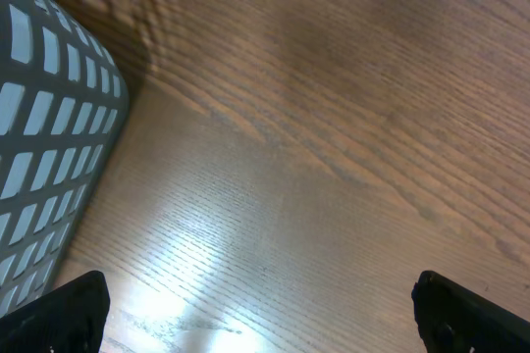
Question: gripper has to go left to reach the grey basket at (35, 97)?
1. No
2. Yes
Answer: 2

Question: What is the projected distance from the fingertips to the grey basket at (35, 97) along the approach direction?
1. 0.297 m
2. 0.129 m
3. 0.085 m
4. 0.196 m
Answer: 3

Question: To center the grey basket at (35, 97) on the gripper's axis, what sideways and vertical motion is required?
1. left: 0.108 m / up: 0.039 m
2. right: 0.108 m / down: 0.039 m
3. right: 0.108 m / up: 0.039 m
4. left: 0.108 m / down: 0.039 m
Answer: 1

